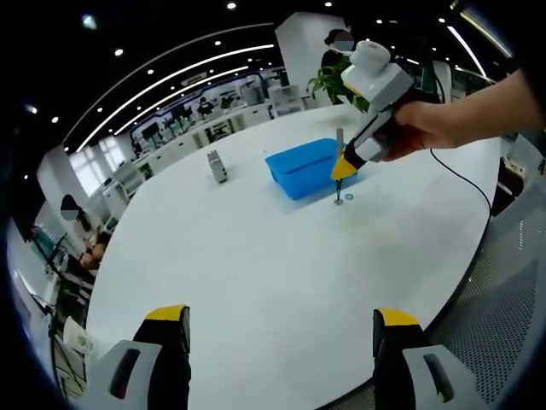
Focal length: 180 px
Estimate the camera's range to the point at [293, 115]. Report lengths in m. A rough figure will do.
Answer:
0.95 metres.
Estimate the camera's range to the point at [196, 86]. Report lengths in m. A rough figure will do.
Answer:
3.64 metres.
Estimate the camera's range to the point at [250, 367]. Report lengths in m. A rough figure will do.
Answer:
0.14 metres.
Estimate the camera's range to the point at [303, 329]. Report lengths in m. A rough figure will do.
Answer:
0.16 metres.
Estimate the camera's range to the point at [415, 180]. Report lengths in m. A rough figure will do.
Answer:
0.28 metres.
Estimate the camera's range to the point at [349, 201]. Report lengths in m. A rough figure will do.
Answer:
0.29 metres.
